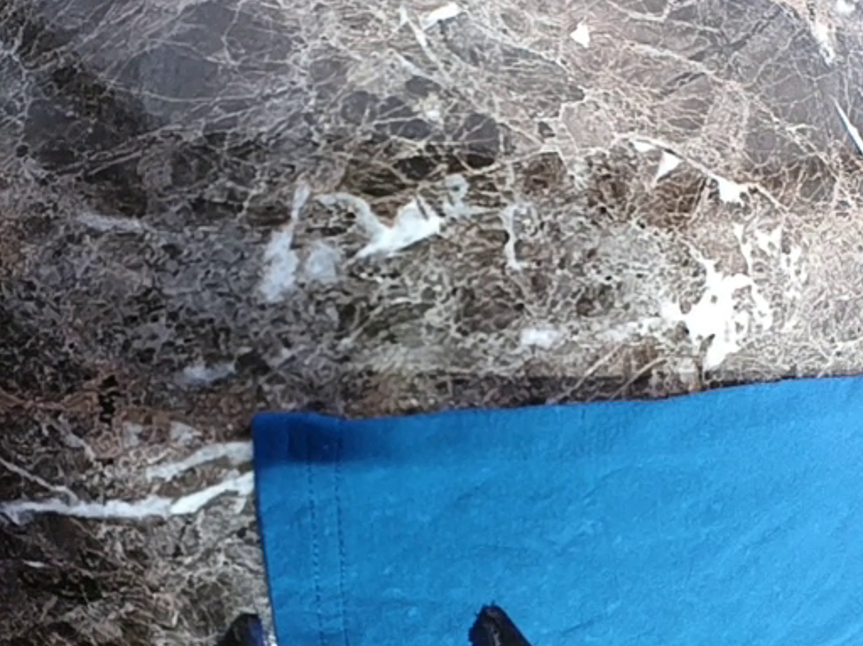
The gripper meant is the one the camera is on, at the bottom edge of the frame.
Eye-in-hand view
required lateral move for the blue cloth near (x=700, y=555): right
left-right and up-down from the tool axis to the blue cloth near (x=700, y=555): right: 0.099 m, down: 0.033 m
